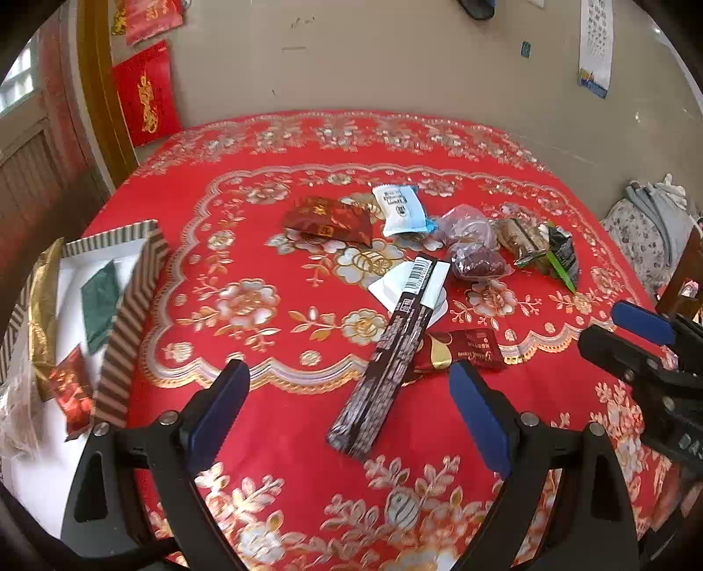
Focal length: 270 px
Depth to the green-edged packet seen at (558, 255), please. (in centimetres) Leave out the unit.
20.1
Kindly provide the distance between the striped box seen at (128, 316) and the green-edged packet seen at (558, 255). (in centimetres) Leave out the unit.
36.9
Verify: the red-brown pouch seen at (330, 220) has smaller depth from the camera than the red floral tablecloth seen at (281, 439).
No.
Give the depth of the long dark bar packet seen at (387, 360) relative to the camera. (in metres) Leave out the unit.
0.149
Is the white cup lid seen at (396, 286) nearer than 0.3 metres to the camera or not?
Yes.
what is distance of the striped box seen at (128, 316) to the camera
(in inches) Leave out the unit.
5.8
